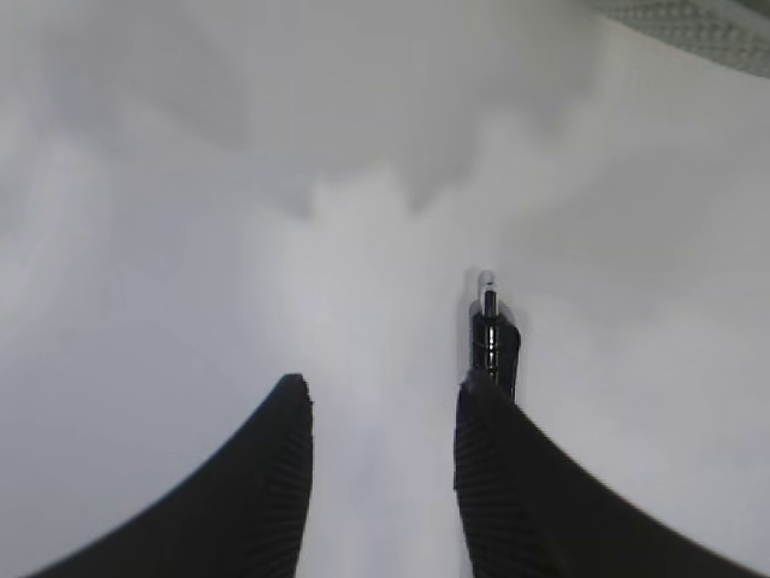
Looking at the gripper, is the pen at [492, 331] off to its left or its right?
Right
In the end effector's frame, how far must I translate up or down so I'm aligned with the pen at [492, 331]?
Down 2.6 cm
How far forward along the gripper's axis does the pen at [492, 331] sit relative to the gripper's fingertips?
Roughly 6.6 cm
